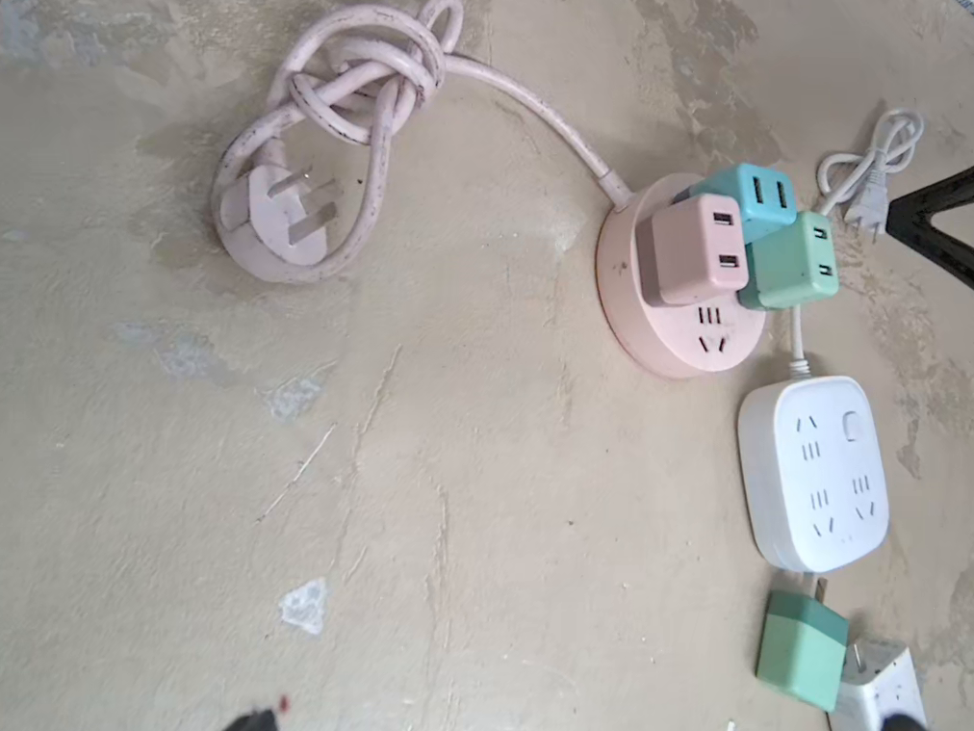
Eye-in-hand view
Query: Turning the photo upside down by spinning it 180 degrees, on which side would the white square power strip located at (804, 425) appear, right or left?
Result: left
Query: With pixel x increasing to the right, is the plug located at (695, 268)'s x-coordinate minus the image centre's x positive or negative?
Result: positive
Query: In a horizontally flipped print of this photo, which half, left or right, should you tell a friend to check for the plug?
Result: left
